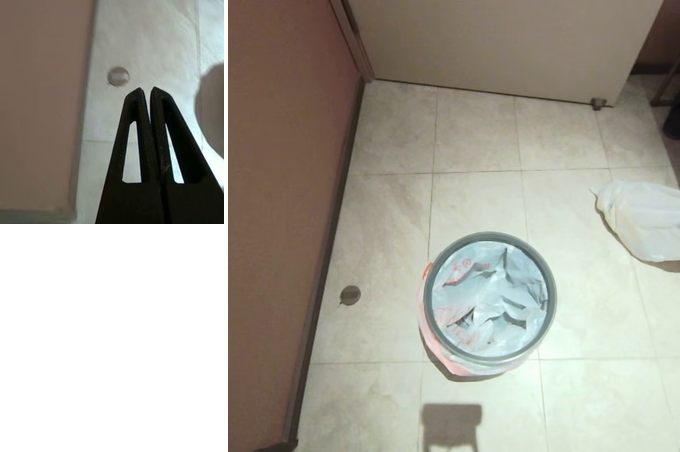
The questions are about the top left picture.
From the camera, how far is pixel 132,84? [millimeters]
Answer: 772
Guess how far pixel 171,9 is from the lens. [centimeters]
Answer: 84
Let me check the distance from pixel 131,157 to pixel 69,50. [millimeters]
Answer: 324
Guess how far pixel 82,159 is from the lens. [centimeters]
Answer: 69
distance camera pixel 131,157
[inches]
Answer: 30
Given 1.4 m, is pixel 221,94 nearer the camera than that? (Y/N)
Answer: Y.
